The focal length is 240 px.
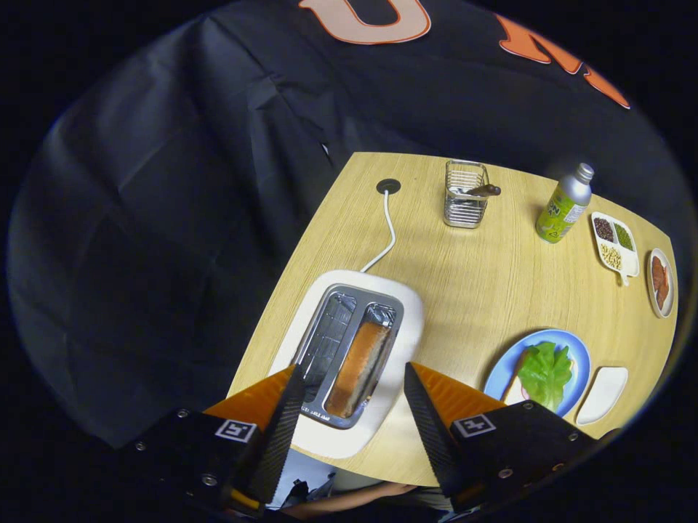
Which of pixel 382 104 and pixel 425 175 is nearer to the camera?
pixel 425 175

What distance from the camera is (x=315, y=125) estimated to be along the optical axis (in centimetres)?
72.3

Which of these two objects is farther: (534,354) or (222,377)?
(222,377)

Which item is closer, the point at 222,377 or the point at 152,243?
the point at 152,243

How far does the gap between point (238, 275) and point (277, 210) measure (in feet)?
1.040

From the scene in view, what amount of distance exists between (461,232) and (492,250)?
72 millimetres

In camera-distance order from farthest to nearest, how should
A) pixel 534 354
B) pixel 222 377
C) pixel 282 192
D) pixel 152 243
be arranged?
pixel 282 192
pixel 222 377
pixel 152 243
pixel 534 354

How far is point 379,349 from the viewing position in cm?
18.7

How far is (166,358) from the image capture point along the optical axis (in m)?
0.486

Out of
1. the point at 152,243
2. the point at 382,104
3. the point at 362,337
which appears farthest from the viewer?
the point at 382,104

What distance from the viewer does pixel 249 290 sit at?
2.701 ft

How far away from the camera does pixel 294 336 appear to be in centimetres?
23.1

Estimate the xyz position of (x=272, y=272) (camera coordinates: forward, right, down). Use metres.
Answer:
(0.924, -0.308, 0.047)

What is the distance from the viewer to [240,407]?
0.270 ft

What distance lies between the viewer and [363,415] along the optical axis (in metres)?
0.162

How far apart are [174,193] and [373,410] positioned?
2.291ft

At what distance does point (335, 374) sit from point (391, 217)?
37.5 centimetres

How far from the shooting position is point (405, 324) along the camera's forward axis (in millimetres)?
197

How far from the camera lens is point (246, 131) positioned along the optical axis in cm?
62.5

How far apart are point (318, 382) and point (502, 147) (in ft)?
2.374

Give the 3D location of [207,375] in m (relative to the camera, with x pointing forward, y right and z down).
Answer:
(0.599, -0.471, 0.426)

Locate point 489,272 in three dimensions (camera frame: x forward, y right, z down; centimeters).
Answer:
(35.6, 23.9, 2.0)

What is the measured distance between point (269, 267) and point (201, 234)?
1.121 ft
